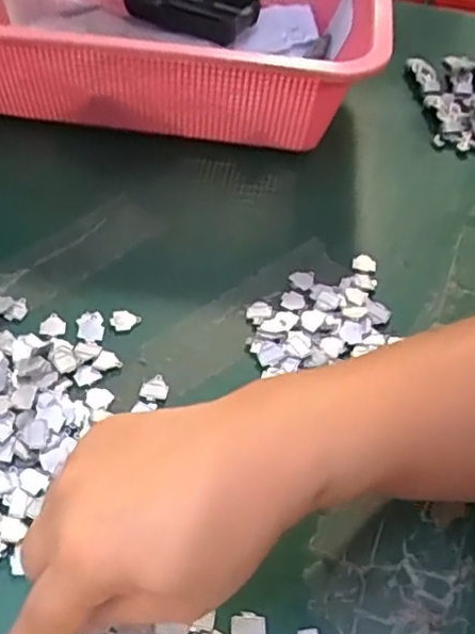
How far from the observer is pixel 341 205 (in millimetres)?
463

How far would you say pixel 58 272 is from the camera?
0.39m

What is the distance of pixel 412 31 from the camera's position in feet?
2.01

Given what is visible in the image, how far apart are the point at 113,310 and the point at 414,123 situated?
0.29m

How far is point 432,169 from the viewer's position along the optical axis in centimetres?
49.2

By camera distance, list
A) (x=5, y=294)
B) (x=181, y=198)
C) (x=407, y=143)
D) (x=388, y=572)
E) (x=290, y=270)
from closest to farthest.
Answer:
1. (x=388, y=572)
2. (x=5, y=294)
3. (x=290, y=270)
4. (x=181, y=198)
5. (x=407, y=143)

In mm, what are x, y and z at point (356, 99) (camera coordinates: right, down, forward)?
(86, -160, 521)

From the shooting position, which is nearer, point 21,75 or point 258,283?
point 258,283

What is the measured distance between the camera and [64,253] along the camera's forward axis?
40.4 centimetres

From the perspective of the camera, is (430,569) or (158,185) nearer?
(430,569)

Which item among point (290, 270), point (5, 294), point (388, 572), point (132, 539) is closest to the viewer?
point (132, 539)

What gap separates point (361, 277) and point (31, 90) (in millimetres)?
255

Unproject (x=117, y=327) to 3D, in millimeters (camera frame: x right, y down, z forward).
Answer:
(-68, 6, 367)

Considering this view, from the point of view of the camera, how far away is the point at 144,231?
424 mm

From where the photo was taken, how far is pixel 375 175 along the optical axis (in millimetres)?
483

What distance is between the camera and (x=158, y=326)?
37.1cm

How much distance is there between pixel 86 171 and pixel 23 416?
0.21 metres

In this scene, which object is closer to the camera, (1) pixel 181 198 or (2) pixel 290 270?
(2) pixel 290 270

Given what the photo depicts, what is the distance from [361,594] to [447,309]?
18.4 cm

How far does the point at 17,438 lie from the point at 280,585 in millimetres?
139

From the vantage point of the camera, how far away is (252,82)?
42.2 centimetres

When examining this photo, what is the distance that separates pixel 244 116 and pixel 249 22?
11.3cm

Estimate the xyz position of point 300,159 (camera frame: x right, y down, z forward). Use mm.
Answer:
(44, -112, 494)
